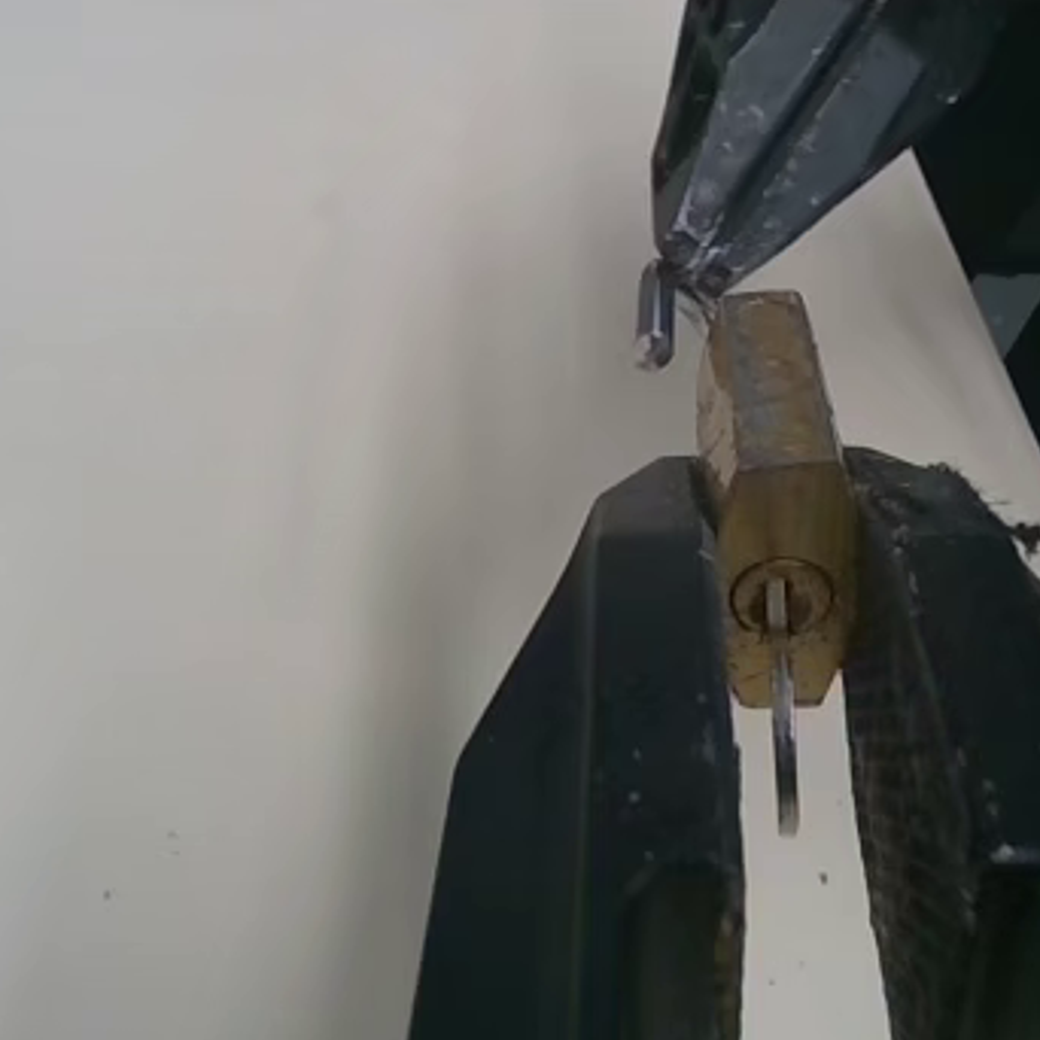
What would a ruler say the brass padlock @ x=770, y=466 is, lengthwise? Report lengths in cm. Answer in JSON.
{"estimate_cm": 3.6}

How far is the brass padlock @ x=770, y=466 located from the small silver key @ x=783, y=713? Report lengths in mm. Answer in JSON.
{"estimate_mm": 20}

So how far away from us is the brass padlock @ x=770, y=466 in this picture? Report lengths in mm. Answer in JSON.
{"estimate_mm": 88}

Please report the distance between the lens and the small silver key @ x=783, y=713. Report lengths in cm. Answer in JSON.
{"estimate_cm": 9.1}

